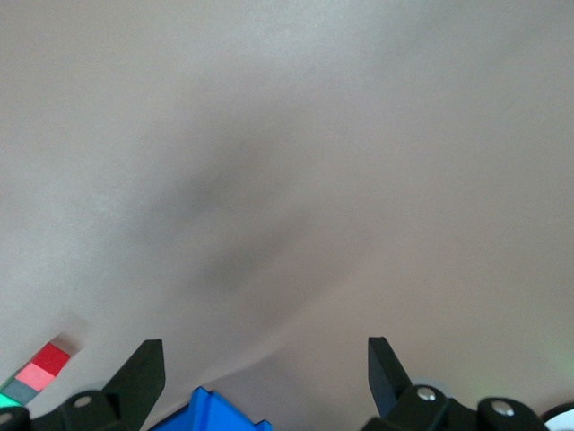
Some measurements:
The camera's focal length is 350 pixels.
> Depth estimate for the red cube seen at [46, 368], please.
The depth is 43.1cm.
> Depth of the point at [487, 221] from the viewer?
About 42.2cm.
> Estimate depth: the point at [300, 192].
39.4cm, roughly.
> Does the gap between the lens and the point at [191, 367] exceed 70cm? Answer yes or no.
No.
> Compute the depth of the point at [77, 277] in camera coordinates.
Roughly 42.0cm from the viewpoint.
> The point at [429, 49] or the point at [173, 268]: which one is nearer the camera?
The point at [429, 49] is nearer the lens.
> Depth estimate for the point at [184, 307], please.
Around 44.6cm.
> Please estimate how far the red cube seen at [46, 368] lies from the point at [77, 277].
Close to 12.5cm.
